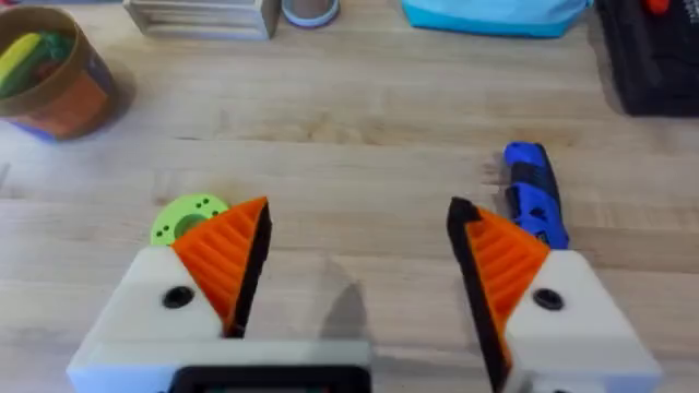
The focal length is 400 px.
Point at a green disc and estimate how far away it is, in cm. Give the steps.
Location: (192, 207)
Edge pixels: (151, 235), (213, 196)
Apparent span = sqrt((213 - 151)^2 + (235 - 196)^2) = 73 px
Actual span ≈ 7.5 cm
Depth = focal length * actual span / apparent span = 400 * 7.5 / 73 = 41.1 cm
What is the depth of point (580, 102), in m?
0.50
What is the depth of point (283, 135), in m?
0.49
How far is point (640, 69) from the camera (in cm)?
45.3
